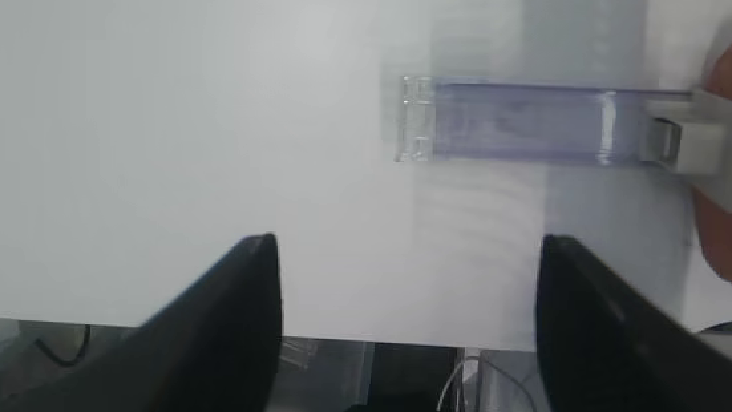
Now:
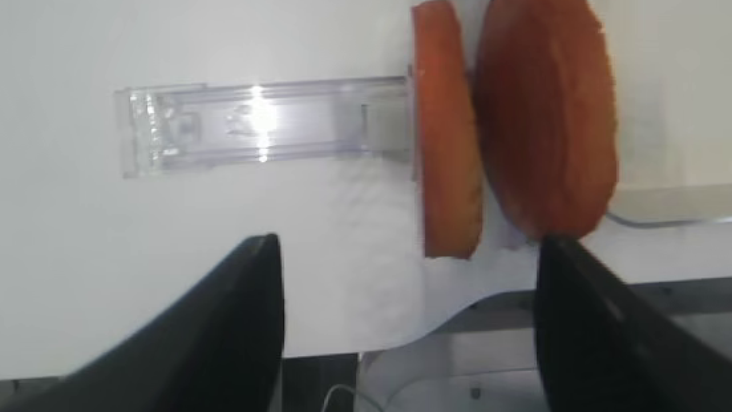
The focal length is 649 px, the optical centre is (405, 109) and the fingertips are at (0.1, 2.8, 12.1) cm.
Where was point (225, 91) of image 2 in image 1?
[504, 88]
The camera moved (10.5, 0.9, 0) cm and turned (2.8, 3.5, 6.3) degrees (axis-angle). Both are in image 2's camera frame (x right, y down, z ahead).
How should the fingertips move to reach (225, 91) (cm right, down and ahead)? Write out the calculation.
Match in image 1: (504, 88)
Lens distortion: small
Corrected for the turn = (504, 88) rotated by (-2.8, -3.5, -6.3) degrees = (463, 111)
Disparity in x = 463 - 225 = 238 px
Pixels from centre = 463 - 405 = 58 px
Depth = (focal length * move right - pixels from centre * move ahead) / disparity = (649 * 10.5 - 58 * 0) / 238 = (6814.5 - 0) / 238 = 6814.5 / 238 = 28.6 cm
Right of the camera = (x - centre x) * depth / focal length = (225 - 405) * 28.6 / 649 = -7.9 cm
Down from the camera = (y - centre y) * depth / focal length = (91 - 109) * 28.6 / 649 = -0.8 cm
From the fingertips = (right, down, depth) - fingertips = (-7.9, -0.8, 28.6) - (0.1, 2.8, 12.1) = (-8.0, -3.6, 16.5) cm
Is that point where the fingertips would close? no
